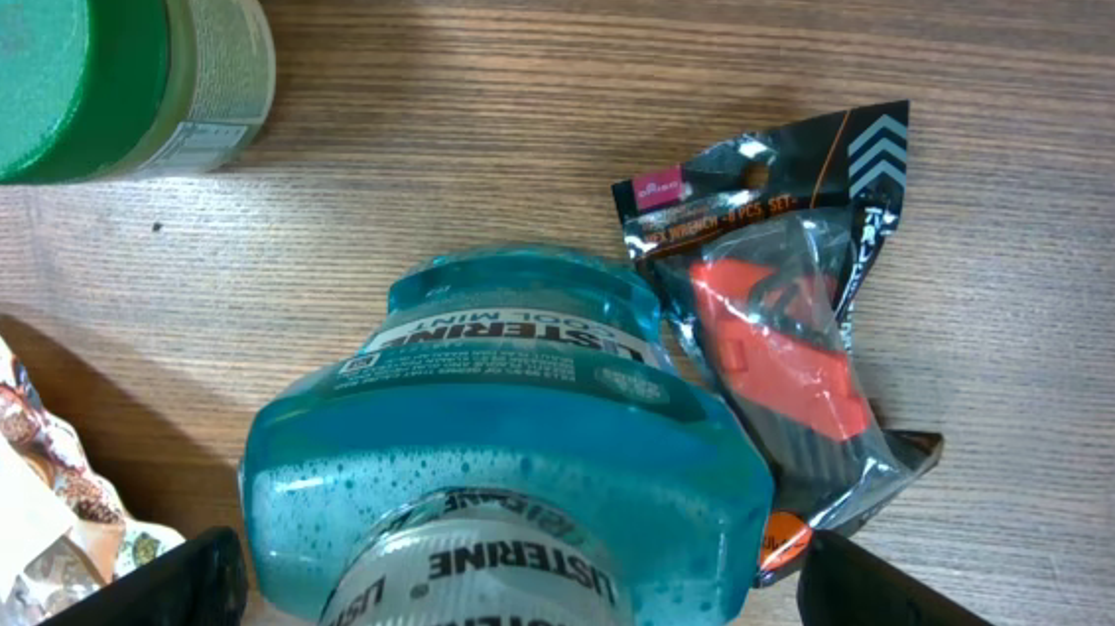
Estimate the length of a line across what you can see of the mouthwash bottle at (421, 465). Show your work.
Physical size ≈ 6.9 cm
Endpoints: (242, 478), (749, 442)
Size in the image = √((749 - 242)² + (478 - 442)²) = 508 px
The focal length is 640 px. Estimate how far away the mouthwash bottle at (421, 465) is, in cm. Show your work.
Distance = focal length × physical size / size in the image = 640 × 6.9 / 508 = 8.7 cm
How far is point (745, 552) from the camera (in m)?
0.084
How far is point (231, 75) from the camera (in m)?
0.160
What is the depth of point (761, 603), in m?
0.237
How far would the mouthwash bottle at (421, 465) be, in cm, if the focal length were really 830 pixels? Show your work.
Distance = focal length × physical size / size in the image = 830 × 6.9 / 508 = 11.3 cm
